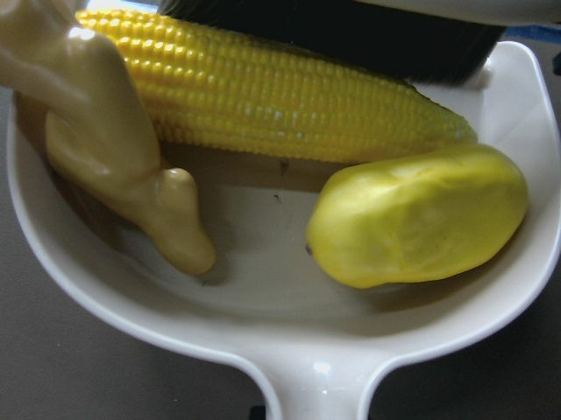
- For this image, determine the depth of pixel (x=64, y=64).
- 121 mm
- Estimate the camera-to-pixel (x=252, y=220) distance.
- 196 mm
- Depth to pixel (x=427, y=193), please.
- 149 mm
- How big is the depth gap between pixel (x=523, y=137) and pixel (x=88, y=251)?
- 44 mm
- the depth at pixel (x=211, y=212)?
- 193 mm
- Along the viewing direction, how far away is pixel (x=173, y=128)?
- 161 mm
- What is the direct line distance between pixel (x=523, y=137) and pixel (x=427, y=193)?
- 87 mm
